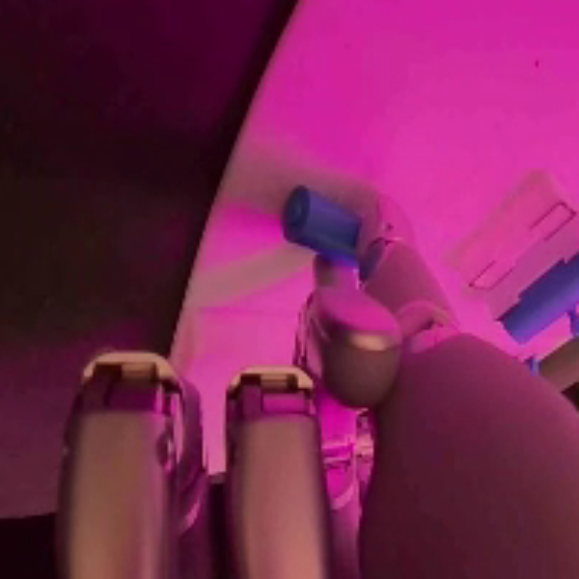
[request] I want to know how far the blue rectangular block located at x=563, y=293 is from the camera. Measure in cm. Roughly is fine. Just the number.
[reply] 15
[request] I want to know how far the small blue peg located at x=334, y=218 is from the camera. Measure in cm. Roughly is fine. Just the number.
[reply] 12
[request] I want to know how far point x=290, y=189 is from the camera. Measure in cm. Roughly is fine. Just the number.
[reply] 12
